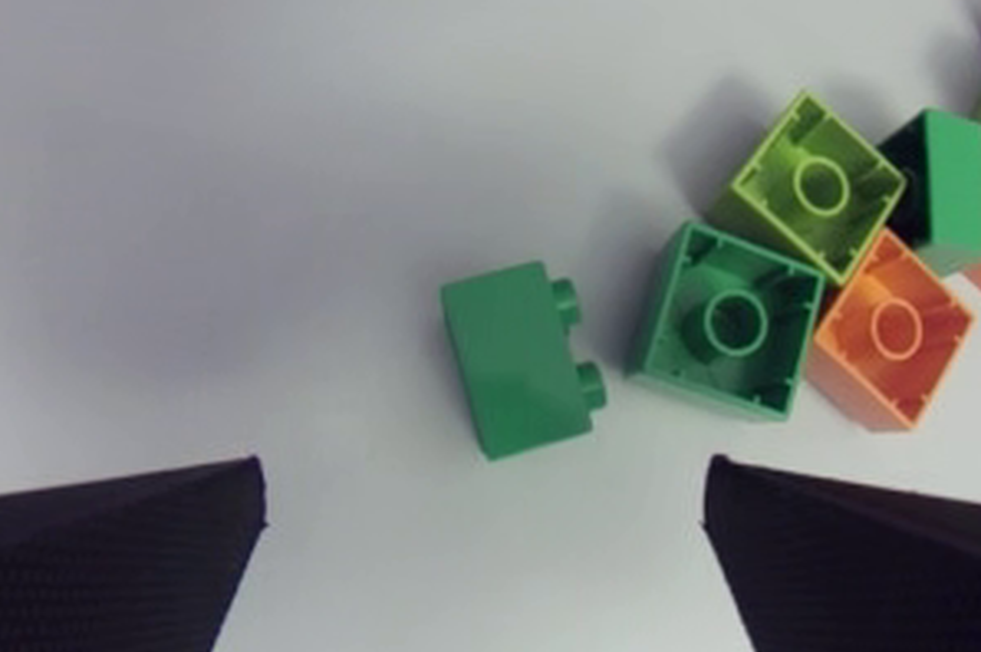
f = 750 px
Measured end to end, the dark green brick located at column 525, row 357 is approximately 31 mm.
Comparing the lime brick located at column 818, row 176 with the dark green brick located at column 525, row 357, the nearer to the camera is the dark green brick.
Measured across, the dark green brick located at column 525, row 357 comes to 19 mm.
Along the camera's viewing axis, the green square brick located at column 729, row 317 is 148 mm out.
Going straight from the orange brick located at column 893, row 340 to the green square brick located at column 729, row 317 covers 39 mm.
